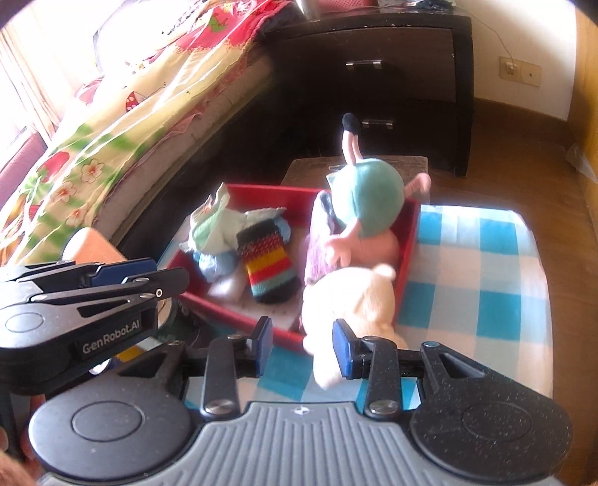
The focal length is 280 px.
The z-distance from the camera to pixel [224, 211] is 32 cm.
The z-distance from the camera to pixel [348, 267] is 24 cm.
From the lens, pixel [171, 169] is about 51 cm away.
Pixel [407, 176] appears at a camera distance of 44 cm.
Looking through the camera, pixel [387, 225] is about 26 cm away.
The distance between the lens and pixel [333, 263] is 25 cm.
